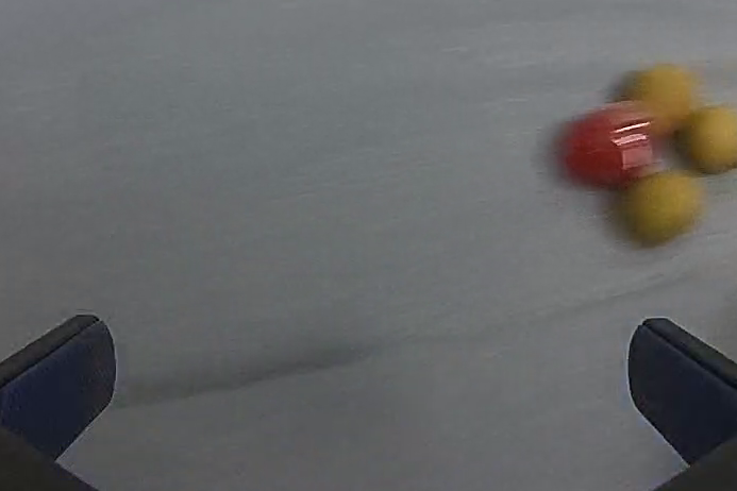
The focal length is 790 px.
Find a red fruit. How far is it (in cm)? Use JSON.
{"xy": [609, 146], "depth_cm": 26.7}
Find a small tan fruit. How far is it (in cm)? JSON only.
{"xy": [716, 140], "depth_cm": 27.2}
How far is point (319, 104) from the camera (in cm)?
29.1
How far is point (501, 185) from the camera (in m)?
0.276
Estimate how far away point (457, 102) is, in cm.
29.4
